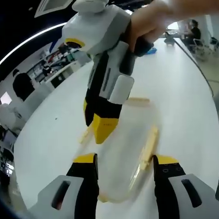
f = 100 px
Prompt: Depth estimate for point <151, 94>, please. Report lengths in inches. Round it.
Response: 11 inches

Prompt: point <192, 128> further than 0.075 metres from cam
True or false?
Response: True

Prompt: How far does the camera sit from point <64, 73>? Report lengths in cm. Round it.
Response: 308 centimetres

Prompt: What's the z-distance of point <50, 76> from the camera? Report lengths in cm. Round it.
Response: 314 centimetres

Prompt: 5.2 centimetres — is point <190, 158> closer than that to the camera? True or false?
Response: False

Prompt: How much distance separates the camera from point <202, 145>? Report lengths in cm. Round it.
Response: 11 centimetres

